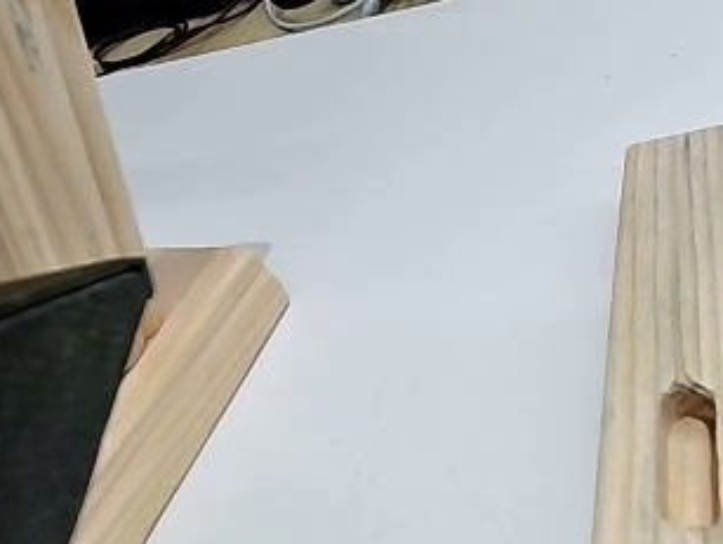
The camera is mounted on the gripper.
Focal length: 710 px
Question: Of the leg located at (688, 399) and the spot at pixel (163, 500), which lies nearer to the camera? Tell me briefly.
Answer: the leg located at (688, 399)

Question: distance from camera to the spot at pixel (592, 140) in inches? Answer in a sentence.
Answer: Its depth is about 9.8 in.

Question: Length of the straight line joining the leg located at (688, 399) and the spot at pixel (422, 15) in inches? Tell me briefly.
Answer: Just about 11.6 in.

